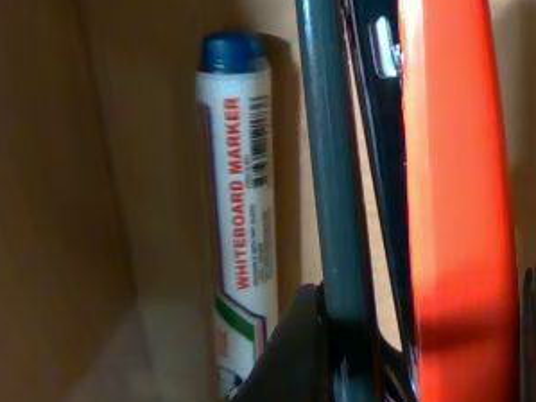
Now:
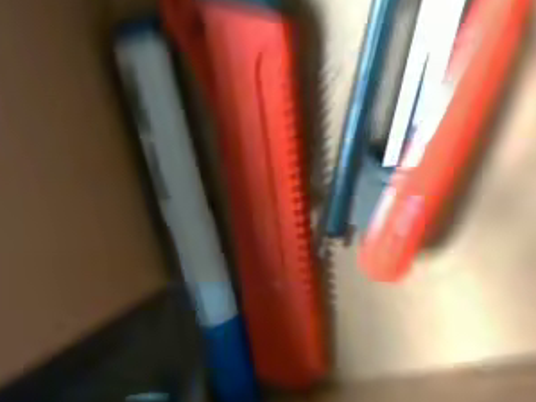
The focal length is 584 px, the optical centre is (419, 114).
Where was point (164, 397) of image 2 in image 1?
on the gripper
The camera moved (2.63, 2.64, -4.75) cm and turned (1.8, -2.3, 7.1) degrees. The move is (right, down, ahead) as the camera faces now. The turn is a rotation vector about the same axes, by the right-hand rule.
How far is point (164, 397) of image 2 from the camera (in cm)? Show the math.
Same point in image 1: it moves with the camera, so can't triangulate
Depth by eye ≈ 8.3 cm
